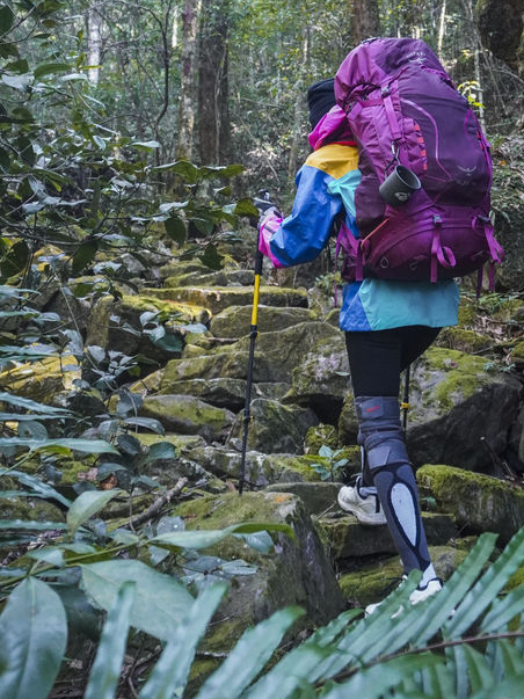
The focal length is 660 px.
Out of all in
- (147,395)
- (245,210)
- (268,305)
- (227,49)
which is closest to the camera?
(245,210)

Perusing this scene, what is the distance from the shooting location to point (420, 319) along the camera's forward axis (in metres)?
2.74

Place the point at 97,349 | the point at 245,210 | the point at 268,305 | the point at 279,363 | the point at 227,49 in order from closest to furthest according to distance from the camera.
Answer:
the point at 245,210 < the point at 97,349 < the point at 279,363 < the point at 268,305 < the point at 227,49

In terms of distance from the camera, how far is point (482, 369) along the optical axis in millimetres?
4979

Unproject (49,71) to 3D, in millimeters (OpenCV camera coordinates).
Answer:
(-646, -846, 1992)

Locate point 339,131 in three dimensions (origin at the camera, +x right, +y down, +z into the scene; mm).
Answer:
(333, -941, 2801)

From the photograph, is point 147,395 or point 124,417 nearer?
point 124,417

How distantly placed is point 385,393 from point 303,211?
857 millimetres

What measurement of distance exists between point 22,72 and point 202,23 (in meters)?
11.4

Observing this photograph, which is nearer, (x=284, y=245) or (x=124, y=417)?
(x=124, y=417)

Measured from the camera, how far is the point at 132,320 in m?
6.26

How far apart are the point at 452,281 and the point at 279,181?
1224 centimetres

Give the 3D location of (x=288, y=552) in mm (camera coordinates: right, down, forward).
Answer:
(87, 668, 2173)

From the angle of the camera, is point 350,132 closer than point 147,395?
Yes

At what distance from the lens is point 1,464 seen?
233 centimetres

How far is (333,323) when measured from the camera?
7.13 m

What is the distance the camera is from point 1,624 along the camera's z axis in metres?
0.71

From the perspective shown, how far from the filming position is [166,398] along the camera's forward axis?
4884 mm

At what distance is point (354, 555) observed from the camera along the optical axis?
3.36 metres

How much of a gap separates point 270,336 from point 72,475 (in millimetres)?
3597

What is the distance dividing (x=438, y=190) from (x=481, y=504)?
2.00 meters

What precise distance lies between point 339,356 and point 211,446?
1.61 meters

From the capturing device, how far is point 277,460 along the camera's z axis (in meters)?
4.08
